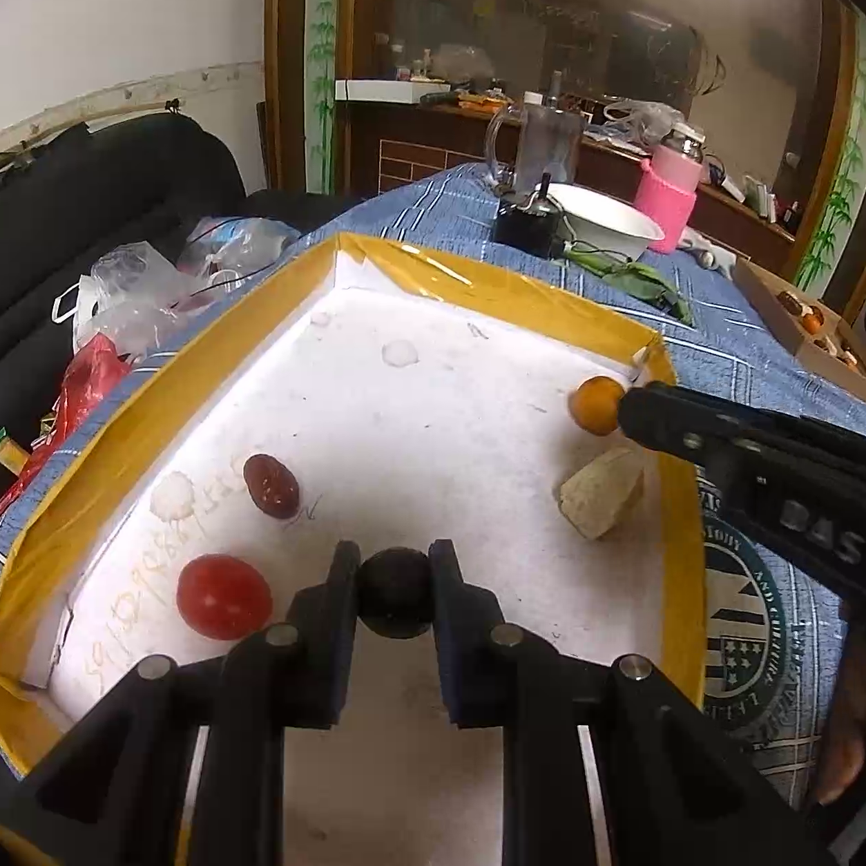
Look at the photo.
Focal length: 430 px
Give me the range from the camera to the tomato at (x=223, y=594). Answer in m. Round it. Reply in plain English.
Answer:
The range from the camera to the tomato at (x=223, y=594) is 0.12 metres.
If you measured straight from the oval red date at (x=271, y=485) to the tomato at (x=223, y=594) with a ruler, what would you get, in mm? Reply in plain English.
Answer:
Straight-line distance, the oval red date at (x=271, y=485) to the tomato at (x=223, y=594): 52 millimetres.
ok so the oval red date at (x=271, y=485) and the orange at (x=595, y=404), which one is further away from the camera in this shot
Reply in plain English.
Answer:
Measured from the camera, the farther of the oval red date at (x=271, y=485) and the orange at (x=595, y=404) is the orange.
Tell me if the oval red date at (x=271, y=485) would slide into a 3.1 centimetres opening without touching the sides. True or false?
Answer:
True.
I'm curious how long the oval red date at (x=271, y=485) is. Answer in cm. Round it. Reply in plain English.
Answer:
The longest side of the oval red date at (x=271, y=485) is approximately 3 centimetres.
